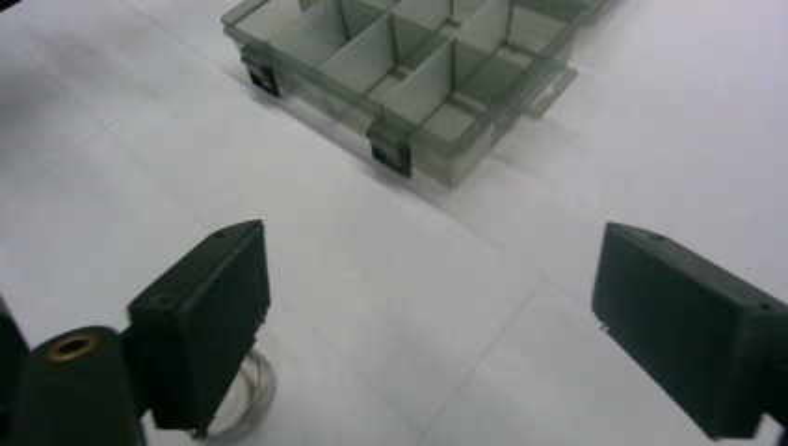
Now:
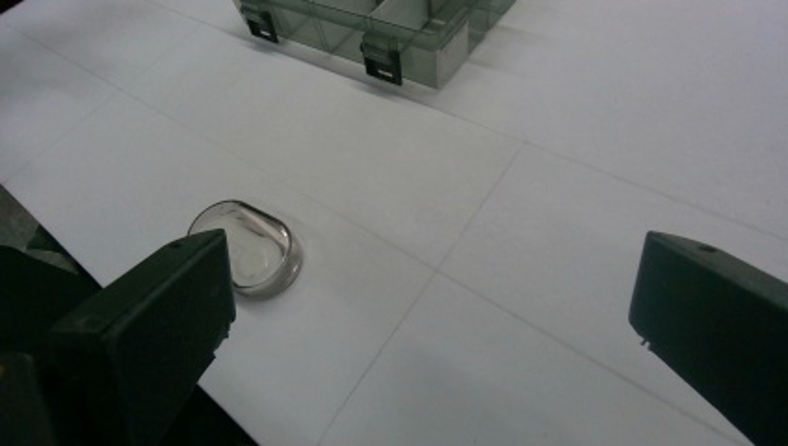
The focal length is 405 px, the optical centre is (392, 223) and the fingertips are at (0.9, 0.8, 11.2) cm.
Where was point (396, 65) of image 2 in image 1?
[406, 161]
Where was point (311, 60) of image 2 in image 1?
[313, 124]
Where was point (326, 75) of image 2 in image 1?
[327, 146]
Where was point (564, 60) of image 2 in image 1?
[600, 171]
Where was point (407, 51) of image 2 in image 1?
[421, 149]
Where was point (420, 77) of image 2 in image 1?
[433, 170]
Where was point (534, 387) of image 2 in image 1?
out of view
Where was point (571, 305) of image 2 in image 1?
out of view
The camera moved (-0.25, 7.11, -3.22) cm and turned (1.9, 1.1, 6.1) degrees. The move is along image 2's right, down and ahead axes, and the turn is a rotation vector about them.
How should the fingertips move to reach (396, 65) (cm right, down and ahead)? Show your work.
Match in image 1: (406, 161)
Lens distortion: small
Corrected for the turn = (406, 161) rotated by (-1.9, -1.1, -6.1) degrees = (392, 174)
Disparity in y = 174 − 65 = 109 px
Pixels from centre = 174 − 223 = -49 px
Depth = (focal length × move down − pixels from centre × move ahead) ÷ disparity = (405 × 7.11 − (-49) × (-3.22)) ÷ 109 = (2879.55 − 157.78) ÷ 109 = 2721.77 ÷ 109 = 25.0 cm
Right of the camera = (x − centre x) × depth ÷ focal length = (396 − 392) × 25.0 ÷ 405 = 0.2 cm
Down from the camera = (y − centre y) × depth ÷ focal length = (65 − 223) × 25.0 ÷ 405 = -9.8 cm
Offset = (right, down, depth) − fingertips = (0.2, -9.8, 25.0) − (0.9, 0.8, 11.2) = (-0.7, -10.6, 13.8) cm
Would closing now pinch that exact spot? no
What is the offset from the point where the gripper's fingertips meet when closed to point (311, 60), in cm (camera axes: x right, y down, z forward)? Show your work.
Match in image 1: (313, 124)
Lens distortion: small
Corrected for the turn = (313, 124) rotated by (-1.9, -1.1, -6.1) degrees = (296, 147)
Disparity in y = 147 − 60 = 87 px
Pixels from centre = 147 − 223 = -76 px
Depth = (focal length × move down − pixels from centre × move ahead) ÷ disparity = (405 × 7.11 − (-76) × (-3.22)) ÷ 87 = (2879.55 − 244.72) ÷ 87 = 2634.83 ÷ 87 = 30.3 cm
Right of the camera = (x − centre x) × depth ÷ focal length = (311 − 392) × 30.3 ÷ 405 = -6.1 cm
Down from the camera = (y − centre y) × depth ÷ focal length = (60 − 223) × 30.3 ÷ 405 = -12.2 cm
Offset = (right, down, depth) − fingertips = (-6.1, -12.2, 30.3) − (0.9, 0.8, 11.2) = (-7.0, -13.0, 19.1) cm
Would closing now pinch that exact spot? no
